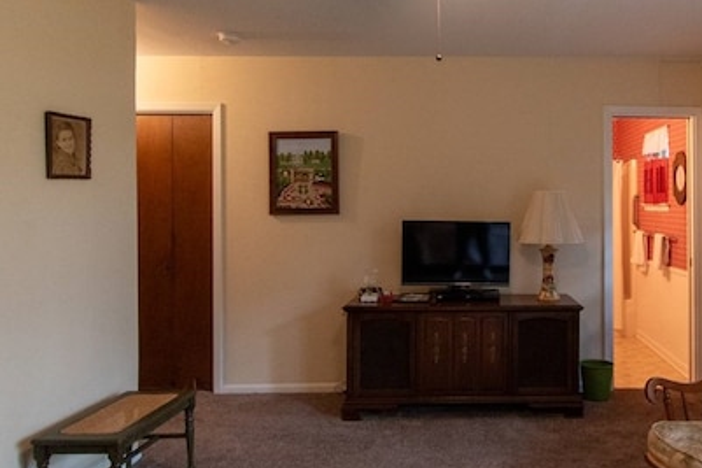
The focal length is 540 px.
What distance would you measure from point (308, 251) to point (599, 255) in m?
2.17

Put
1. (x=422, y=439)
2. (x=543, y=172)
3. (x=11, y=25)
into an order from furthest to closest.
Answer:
1. (x=543, y=172)
2. (x=422, y=439)
3. (x=11, y=25)

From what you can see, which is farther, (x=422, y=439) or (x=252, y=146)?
(x=252, y=146)

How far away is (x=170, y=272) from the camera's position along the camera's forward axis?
166 inches

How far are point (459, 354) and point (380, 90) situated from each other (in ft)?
6.47

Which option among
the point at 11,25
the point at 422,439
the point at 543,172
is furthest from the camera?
the point at 543,172

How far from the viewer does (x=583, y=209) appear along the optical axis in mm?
3812

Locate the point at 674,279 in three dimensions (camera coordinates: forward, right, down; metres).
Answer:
(4.19, 2.72, 0.39)

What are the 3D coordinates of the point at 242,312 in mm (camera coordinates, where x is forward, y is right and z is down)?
(4175, -767, 570)

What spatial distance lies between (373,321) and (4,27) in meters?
2.39

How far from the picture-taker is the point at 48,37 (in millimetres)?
2552

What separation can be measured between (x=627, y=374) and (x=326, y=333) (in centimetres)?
245

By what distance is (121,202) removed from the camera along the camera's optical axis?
3.07 metres

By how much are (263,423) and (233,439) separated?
25 cm

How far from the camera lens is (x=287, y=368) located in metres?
4.15

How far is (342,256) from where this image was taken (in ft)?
13.3

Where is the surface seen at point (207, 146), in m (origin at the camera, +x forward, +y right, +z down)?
(4.14, -1.03, -0.65)

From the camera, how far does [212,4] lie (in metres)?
3.01

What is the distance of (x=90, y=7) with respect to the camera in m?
2.78

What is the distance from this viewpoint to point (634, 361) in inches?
176

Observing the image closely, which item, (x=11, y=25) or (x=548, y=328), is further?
(x=548, y=328)

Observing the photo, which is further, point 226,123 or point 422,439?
point 226,123

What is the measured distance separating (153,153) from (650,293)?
14.7 ft
